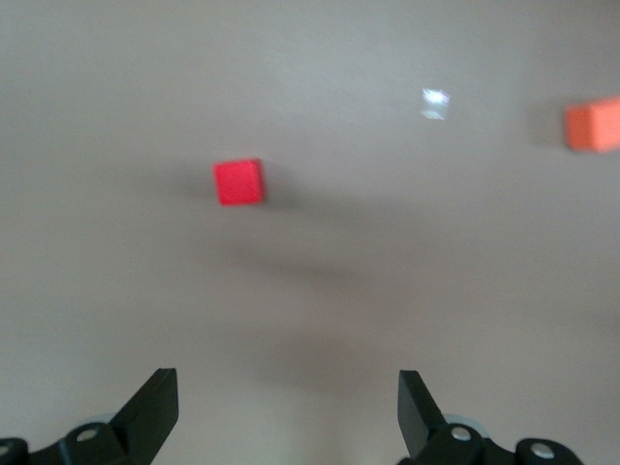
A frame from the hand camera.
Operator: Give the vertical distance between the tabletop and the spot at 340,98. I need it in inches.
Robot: 0
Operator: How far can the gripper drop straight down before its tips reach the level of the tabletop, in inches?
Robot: 14
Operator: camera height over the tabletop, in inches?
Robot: 19
